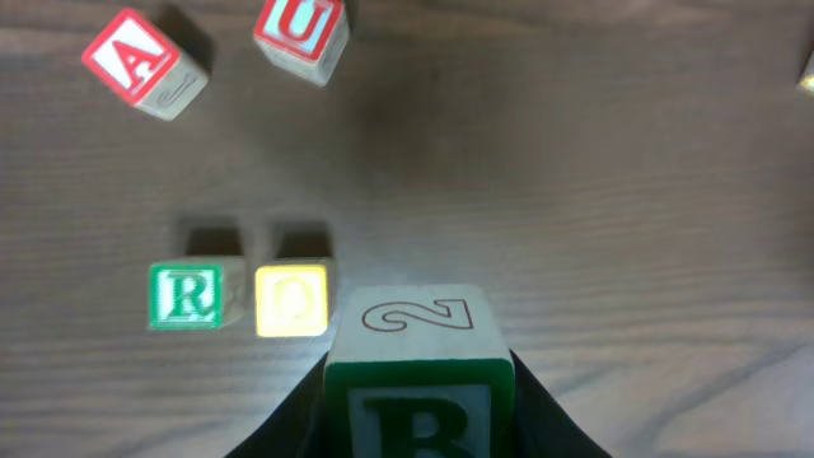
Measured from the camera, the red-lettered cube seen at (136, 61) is 7 inches away.
